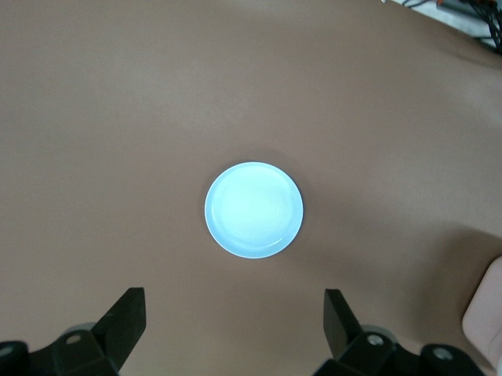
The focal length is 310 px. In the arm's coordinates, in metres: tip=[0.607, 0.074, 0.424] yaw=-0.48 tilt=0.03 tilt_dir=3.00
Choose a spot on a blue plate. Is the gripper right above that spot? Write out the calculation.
Blue plate: pixel (254, 209)
Spot straight below the gripper: (254, 201)
Offset right in the image: about 0.000 m
Offset up in the image: about -0.015 m
Image right, in the arm's axes = (cos(yaw), sin(yaw)) = (cos(-0.48), sin(-0.48)) = (0.887, -0.462)
Image up, in the arm's axes = (-sin(yaw), cos(yaw)) = (0.462, 0.887)
Move = offset right * image right + offset up * image up = 0.000 * (0.887, -0.462) + (-0.015) * (0.462, 0.887) = (-0.007, -0.013) m
New position = tip + move = (0.607, 0.074) + (-0.007, -0.013) = (0.600, 0.061) m
Length of the move = sqrt((-0.007)^2 + (-0.013)^2) = 0.015 m
Lined up (within 0.02 m)? 0.015 < 0.02, so yes
